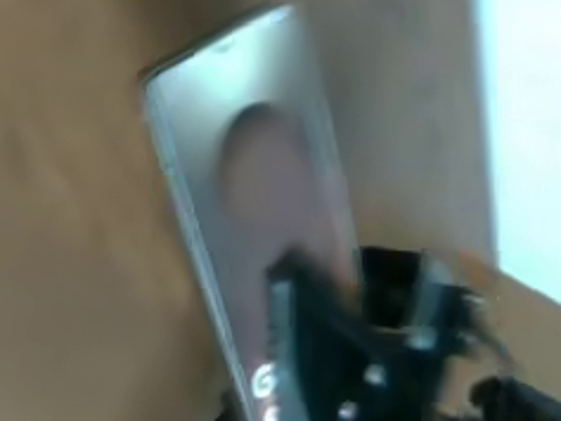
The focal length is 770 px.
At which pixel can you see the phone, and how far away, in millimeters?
[249,185], 279 millimeters

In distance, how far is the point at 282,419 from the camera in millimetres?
310

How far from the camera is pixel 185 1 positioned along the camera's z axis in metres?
0.38

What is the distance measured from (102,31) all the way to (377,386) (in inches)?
7.66

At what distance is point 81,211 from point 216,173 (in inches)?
6.21

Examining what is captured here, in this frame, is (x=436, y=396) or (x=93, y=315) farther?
(x=93, y=315)

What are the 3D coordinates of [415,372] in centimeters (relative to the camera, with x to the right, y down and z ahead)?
(5.3, 6.7, 34.4)

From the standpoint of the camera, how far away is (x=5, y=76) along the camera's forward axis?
314 millimetres

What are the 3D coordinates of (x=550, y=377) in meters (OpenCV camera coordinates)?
(0.319, 0.201, 1.041)

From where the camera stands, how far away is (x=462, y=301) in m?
0.39

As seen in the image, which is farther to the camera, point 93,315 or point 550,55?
point 550,55

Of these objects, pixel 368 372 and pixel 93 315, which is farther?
pixel 93 315

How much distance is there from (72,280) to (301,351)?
171 millimetres

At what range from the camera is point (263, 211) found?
28.8 centimetres

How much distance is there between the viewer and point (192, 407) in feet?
2.04

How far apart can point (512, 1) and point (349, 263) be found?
1.219ft

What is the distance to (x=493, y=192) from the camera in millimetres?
961

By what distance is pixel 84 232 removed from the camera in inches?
16.11
